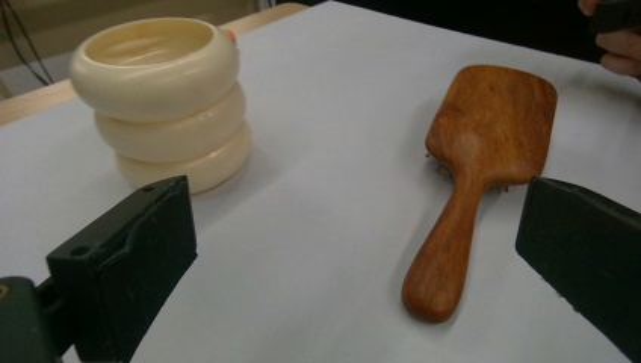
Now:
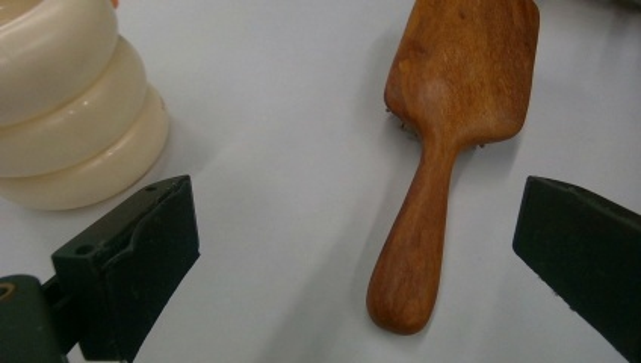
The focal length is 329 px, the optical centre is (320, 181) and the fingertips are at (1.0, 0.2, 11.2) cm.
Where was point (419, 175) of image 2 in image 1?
[451, 201]
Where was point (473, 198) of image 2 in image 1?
[497, 231]
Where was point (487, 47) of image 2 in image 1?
[512, 113]
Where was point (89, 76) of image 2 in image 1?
[218, 97]
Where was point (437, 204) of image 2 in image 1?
[465, 223]
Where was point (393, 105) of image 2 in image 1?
[433, 148]
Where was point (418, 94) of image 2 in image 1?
[453, 141]
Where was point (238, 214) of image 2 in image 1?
[296, 219]
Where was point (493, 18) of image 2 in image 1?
[518, 93]
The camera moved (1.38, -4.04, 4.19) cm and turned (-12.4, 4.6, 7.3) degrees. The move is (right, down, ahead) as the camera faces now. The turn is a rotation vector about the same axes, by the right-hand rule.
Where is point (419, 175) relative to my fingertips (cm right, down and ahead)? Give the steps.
Same point in image 1: (451, 201)
Lens distortion: small
Without the rotation = (451, 201) rotated by (12.4, -4.6, -7.3) degrees = (420, 115)
Disparity in y = 115 - 175 = -60 px
Pixels from centre = 115 - 181 = -66 px
Depth = (focal length * move down - pixels from centre * move ahead) / disparity = (329 * (-4.04) - (-66) * 4.19) / (-60) = (-1329.16 - (-276.54)) / (-60) = -1052.62 / (-60) = 17.5 cm
Right of the camera = (x - centre x) * depth / focal length = (419 - 320) * 17.5 / 329 = 5.3 cm
Down from the camera = (y - centre y) * depth / focal length = (175 - 181) * 17.5 / 329 = -0.3 cm
Offset = (right, down, depth) - fingertips = (5.3, -0.3, 17.5) - (1.0, 0.2, 11.2) = (4.3, -0.5, 6.3) cm
Is that point where the fingertips would close? no
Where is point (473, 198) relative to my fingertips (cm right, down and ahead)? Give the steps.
Same point in image 1: (497, 231)
Lens distortion: small
Without the rotation = (497, 231) rotated by (12.4, -4.6, -7.3) degrees = (464, 139)
Disparity in y = 139 - 198 = -59 px
Pixels from centre = 139 - 181 = -42 px
Depth = (focal length * move down - pixels from centre * move ahead) / disparity = (329 * (-4.04) - (-42) * 4.19) / (-59) = (-1329.16 - (-175.98)) / (-59) = -1153.18 / (-59) = 19.5 cm
Right of the camera = (x - centre x) * depth / focal length = (473 - 320) * 19.5 / 329 = 9.1 cm
Down from the camera = (y - centre y) * depth / focal length = (198 - 181) * 19.5 / 329 = 1.0 cm
Offset = (right, down, depth) - fingertips = (9.1, 1.0, 19.5) - (1.0, 0.2, 11.2) = (8.1, 0.8, 8.3) cm
Is that point where the fingertips would close? no
